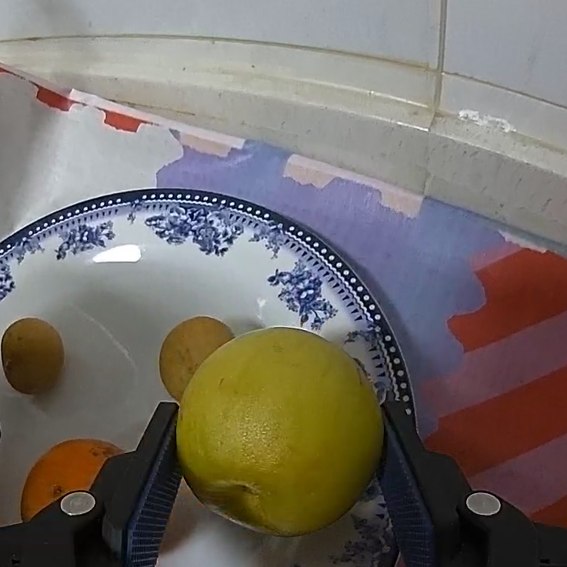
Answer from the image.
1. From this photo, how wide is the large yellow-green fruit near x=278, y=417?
4.5cm
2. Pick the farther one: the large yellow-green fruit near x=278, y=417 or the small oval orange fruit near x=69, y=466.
the small oval orange fruit
